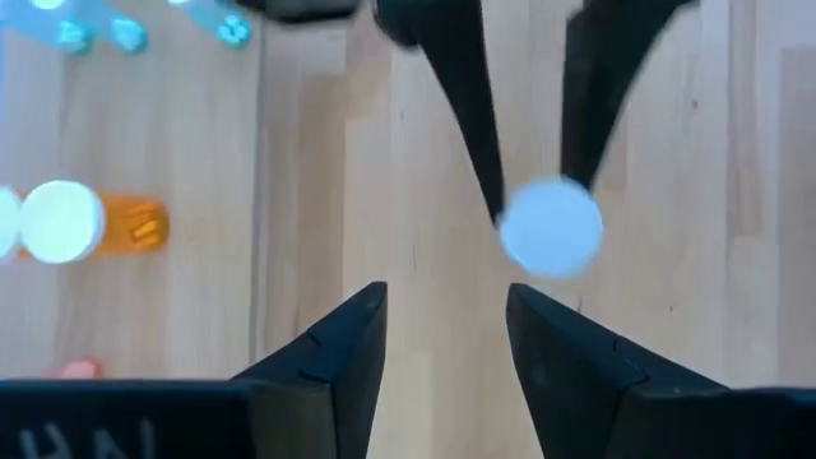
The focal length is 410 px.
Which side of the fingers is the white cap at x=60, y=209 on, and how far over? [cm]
20.7cm to the left to line up with the white cap at x=60, y=209.
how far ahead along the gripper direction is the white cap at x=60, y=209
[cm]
Estimated 12.2cm.
